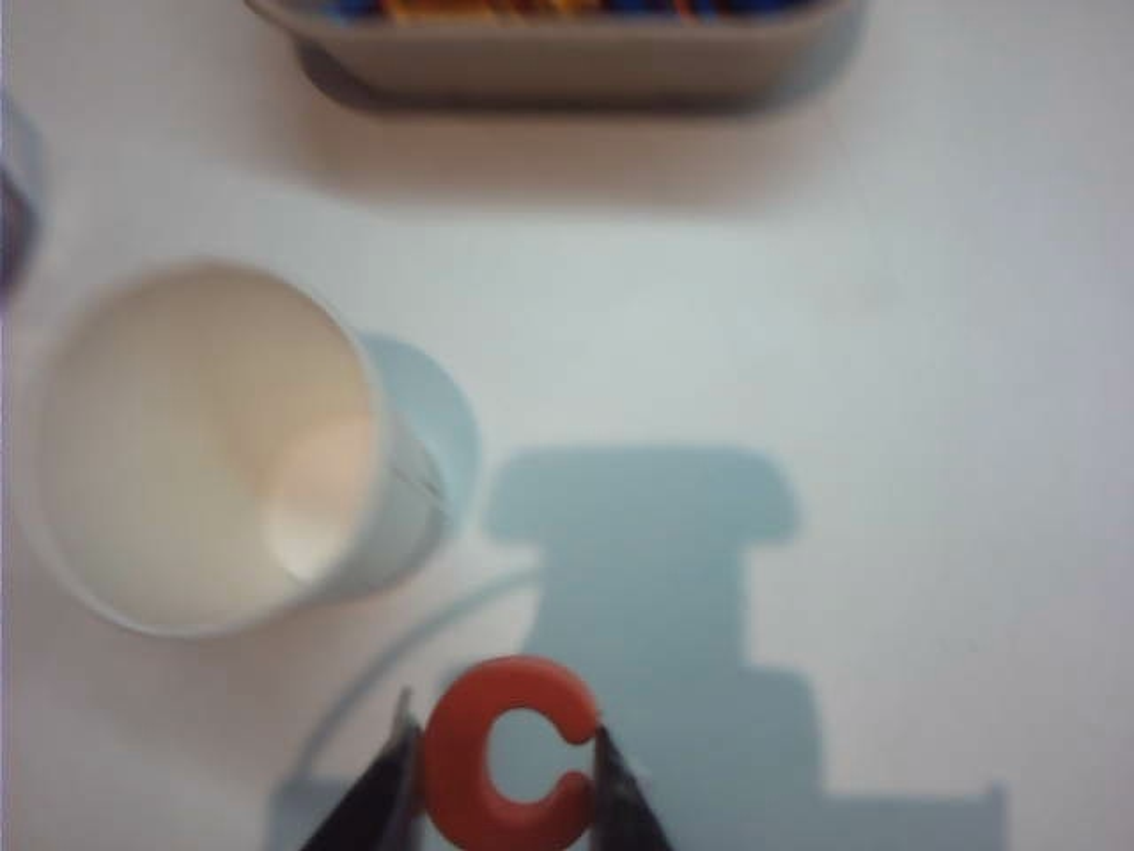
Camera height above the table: 229 millimeters
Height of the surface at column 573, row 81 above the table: 20 millimeters
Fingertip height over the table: 129 millimeters
